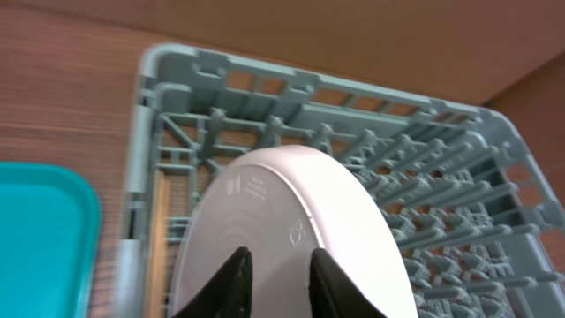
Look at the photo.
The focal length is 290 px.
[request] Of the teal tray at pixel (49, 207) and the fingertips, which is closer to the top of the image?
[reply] the teal tray at pixel (49, 207)
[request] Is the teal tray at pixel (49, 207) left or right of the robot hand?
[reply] left
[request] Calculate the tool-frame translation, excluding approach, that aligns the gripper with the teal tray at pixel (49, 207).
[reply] left: 19.5 cm, down: 6.6 cm
